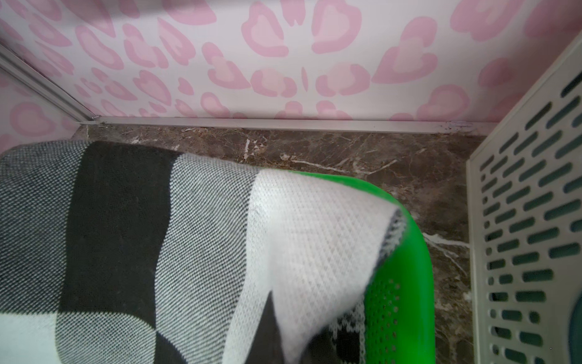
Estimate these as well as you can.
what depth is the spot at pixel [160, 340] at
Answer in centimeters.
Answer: 12.8 cm
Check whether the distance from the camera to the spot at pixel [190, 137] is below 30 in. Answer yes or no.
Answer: yes
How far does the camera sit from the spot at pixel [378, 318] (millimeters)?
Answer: 155 mm
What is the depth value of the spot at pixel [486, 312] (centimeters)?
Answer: 18.8 cm
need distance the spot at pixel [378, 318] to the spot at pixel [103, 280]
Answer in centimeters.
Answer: 19.7 cm
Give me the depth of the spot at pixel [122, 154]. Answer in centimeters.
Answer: 16.1 cm
